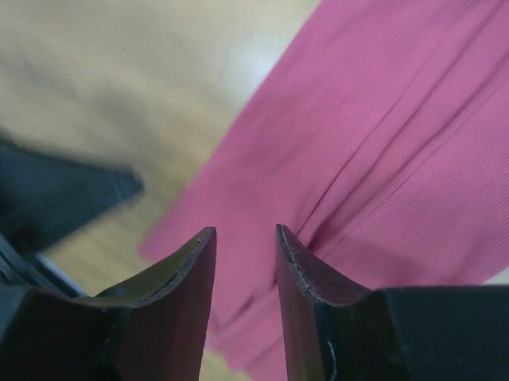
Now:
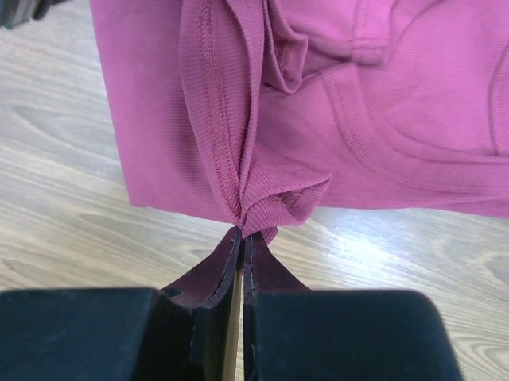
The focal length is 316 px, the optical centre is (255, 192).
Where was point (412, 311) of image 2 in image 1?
on the gripper
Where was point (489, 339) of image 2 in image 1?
out of view
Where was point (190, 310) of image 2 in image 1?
on the gripper
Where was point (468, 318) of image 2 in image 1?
out of view
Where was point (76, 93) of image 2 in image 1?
[226, 34]
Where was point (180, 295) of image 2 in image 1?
on the gripper
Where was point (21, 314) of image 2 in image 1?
on the gripper
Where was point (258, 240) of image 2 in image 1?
on the gripper
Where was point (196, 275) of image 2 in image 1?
on the gripper
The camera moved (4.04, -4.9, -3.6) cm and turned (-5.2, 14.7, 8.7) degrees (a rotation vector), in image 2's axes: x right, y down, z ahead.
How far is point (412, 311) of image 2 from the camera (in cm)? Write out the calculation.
In image 1: it moves with the camera, so can't triangulate
Estimated depth ~ 3.2 cm
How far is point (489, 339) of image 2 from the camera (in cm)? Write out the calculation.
In image 1: out of view, so can't triangulate
Estimated depth ~ 24.2 cm
